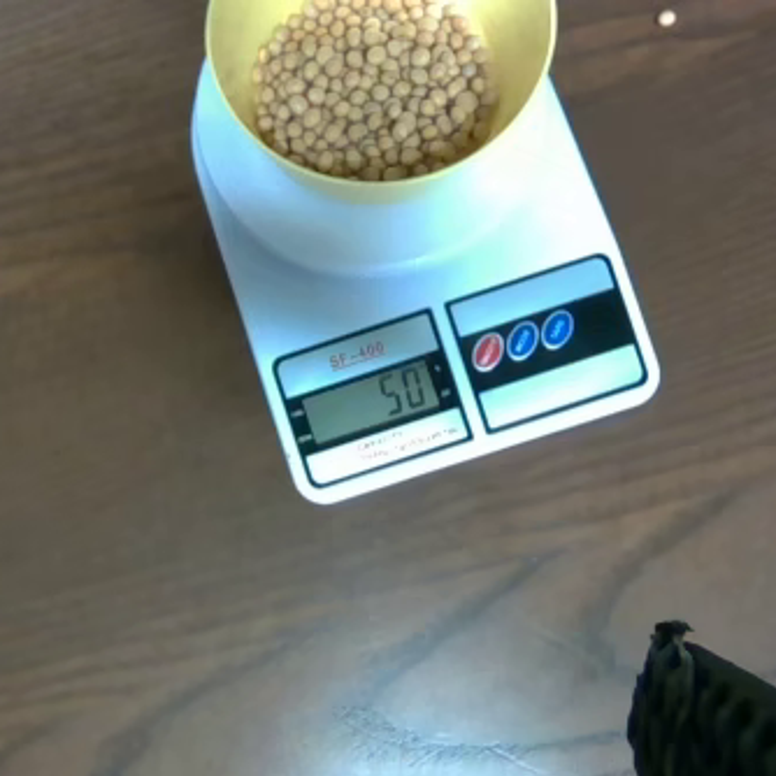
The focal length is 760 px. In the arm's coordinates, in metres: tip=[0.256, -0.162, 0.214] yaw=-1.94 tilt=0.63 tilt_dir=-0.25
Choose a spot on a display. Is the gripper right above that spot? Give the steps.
Display: pixel (382, 398)
Spot straight below the gripper: (324, 590)
Offset right in the picture ≈ 0.024 m
Offset up in the picture ≈ 0.077 m
Picture right, in the arm's axes = (cos(yaw), sin(yaw)) = (cos(-1.94), sin(-1.94)) = (-0.361, -0.933)
Picture up, in the arm's axes = (-sin(yaw), cos(yaw)) = (0.933, -0.361)
Move = offset right × picture right + offset up × picture up = 0.024 × (-0.361, -0.933) + 0.077 × (0.933, -0.361) = (0.063, -0.050) m
New position = tip + move = (0.256, -0.162) + (0.063, -0.050) = (0.319, -0.212) m
Distance to move = √(0.063² + (-0.050)²) = 0.080 m
Lined up (within 0.02 m)? 0.080 ≥ 0.02, so no
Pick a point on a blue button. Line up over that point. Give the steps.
Blue button: pixel (563, 324)
Spot straight below the gripper: (324, 590)
Offset right in the picture ≈ 0.096 m
Offset up in the picture ≈ 0.106 m
Picture right, in the arm's axes = (cos(yaw), sin(yaw)) = (cos(-1.94), sin(-1.94)) = (-0.361, -0.933)
Picture up, in the arm's axes = (-sin(yaw), cos(yaw)) = (0.933, -0.361)
Move = offset right × picture right + offset up × picture up = 0.096 × (-0.361, -0.933) + 0.106 × (0.933, -0.361) = (0.064, -0.128) m
New position = tip + move = (0.256, -0.162) + (0.064, -0.128) = (0.320, -0.290) m
Distance to move = √(0.064² + (-0.128)²) = 0.143 m
Already lined up (within 0.02 m)? 0.143 ≥ 0.02, so no
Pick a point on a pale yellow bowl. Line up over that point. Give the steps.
Pale yellow bowl: pixel (533, 33)
Spot straight below the gripper: (324, 590)
Offset right in the picture ≈ 0.075 m
Offset up in the picture ≈ 0.194 m
Picture right, in the arm's axes = (cos(yaw), sin(yaw)) = (cos(-1.94), sin(-1.94)) = (-0.361, -0.933)
Picture up, in the arm's axes = (-sin(yaw), cos(yaw)) = (0.933, -0.361)
Move = offset right × picture right + offset up × picture up = 0.075 × (-0.361, -0.933) + 0.194 × (0.933, -0.361) = (0.154, -0.140) m
New position = tip + move = (0.256, -0.162) + (0.154, -0.140) = (0.410, -0.302) m
Distance to move = √(0.154² + (-0.140)²) = 0.208 m
Already lined up (within 0.02 m)? 0.208 ≥ 0.02, so no
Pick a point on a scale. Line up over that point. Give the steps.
Scale: pixel (444, 317)
Spot straight below the gripper: (324, 590)
Offset right in the picture ≈ 0.049 m
Offset up in the picture ≈ 0.109 m
Picture right, in the arm's axes = (cos(yaw), sin(yaw)) = (cos(-1.94), sin(-1.94)) = (-0.361, -0.933)
Picture up, in the arm's axes = (-sin(yaw), cos(yaw)) = (0.933, -0.361)
Move = offset right × picture right + offset up × picture up = 0.049 × (-0.361, -0.933) + 0.109 × (0.933, -0.361) = (0.084, -0.085) m
New position = tip + move = (0.256, -0.162) + (0.084, -0.085) = (0.340, -0.247) m
Distance to move = √(0.084² + (-0.085)²) = 0.120 m
Already lined up (within 0.02 m)? 0.120 ≥ 0.02, so no
